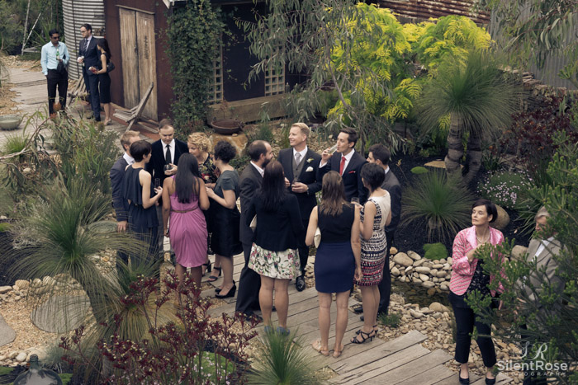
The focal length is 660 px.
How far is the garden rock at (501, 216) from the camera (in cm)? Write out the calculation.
Edge pixels: (502, 207), (498, 229)
True size ≈ 31.4 cm
Size in pixels = √((502 − 498)² + (229 − 207)²) = 22 px
Distance = focal length × true size ÷ size in pixels = 660 × 31.4 ÷ 22 = 942.0 cm
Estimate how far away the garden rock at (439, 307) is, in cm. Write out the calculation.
Edge pixels: (428, 307), (449, 310)
True size ≈ 23.9 cm
Size in pixels = √((449 − 428)² + (310 − 307)²) = 21 px
Distance = focal length × true size ÷ size in pixels = 660 × 23.9 ÷ 21 = 751.1 cm
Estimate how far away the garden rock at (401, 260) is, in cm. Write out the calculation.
Edge pixels: (394, 255), (412, 264)
True size ≈ 27.1 cm
Size in pixels = √((412 − 394)² + (264 − 255)²) = 20 px
Distance = focal length × true size ÷ size in pixels = 660 × 27.1 ÷ 20 = 894.3 cm
